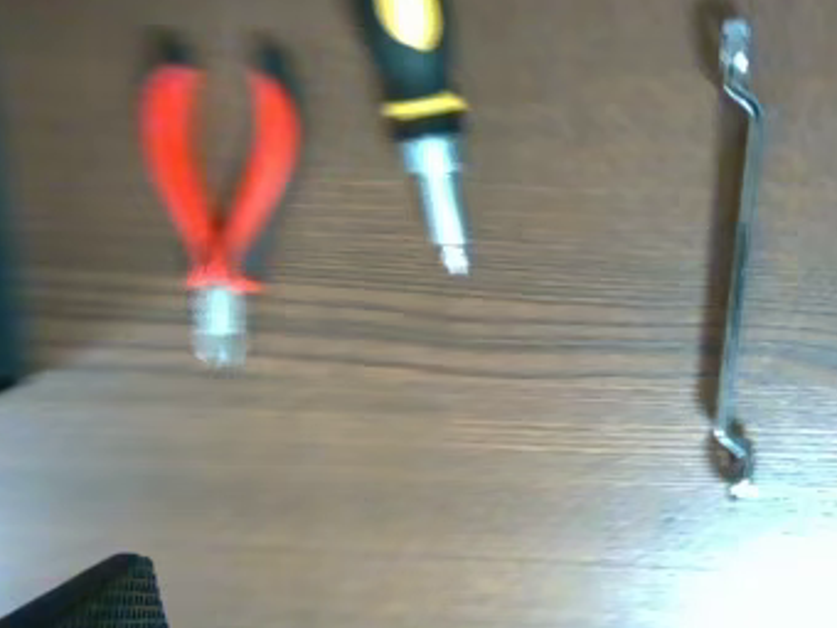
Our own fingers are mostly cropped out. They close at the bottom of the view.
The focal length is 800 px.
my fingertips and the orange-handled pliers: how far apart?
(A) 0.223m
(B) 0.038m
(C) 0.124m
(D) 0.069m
(A) 0.223m
